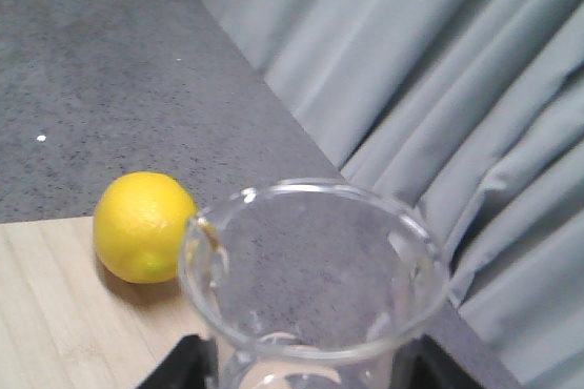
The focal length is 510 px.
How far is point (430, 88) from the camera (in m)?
0.571
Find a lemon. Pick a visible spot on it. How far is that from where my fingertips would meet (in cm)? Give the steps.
Where the fingertips would meet: pixel (313, 372), depth ≈ 11.7 cm
Lemon: pixel (144, 207), depth ≈ 30.6 cm
Forward = object depth - fingertip depth = 30.6 - 11.7 = 18.9 cm
Right of the fingertips ≈ -9.9 cm
Down from the fingertips ≈ -4.6 cm
Total distance = √(forward² + right² + down²) = √(18.9² + (-9.9)² + (-4.6)²) = 21.8 cm
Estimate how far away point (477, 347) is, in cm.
56.0
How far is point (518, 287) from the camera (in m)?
0.539
